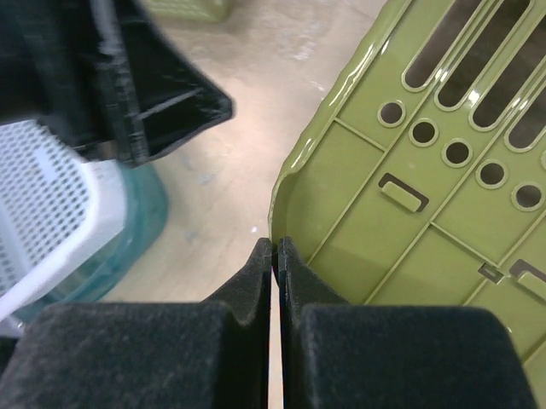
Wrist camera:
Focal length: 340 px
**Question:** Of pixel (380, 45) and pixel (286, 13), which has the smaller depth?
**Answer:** Pixel (380, 45) is nearer the lens.

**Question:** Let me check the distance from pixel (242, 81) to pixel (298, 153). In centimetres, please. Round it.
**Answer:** 25 cm or so.

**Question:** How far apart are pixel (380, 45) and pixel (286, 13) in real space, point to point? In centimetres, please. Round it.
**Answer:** Looks like 26 cm.

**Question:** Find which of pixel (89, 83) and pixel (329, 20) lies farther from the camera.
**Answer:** Pixel (329, 20) is deeper.

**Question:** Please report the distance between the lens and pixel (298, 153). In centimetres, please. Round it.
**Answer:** Roughly 15 cm from the viewpoint.

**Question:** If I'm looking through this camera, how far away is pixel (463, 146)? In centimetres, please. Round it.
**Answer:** The depth is 14 cm.

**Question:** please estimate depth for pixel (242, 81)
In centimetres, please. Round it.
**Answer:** Roughly 37 cm.

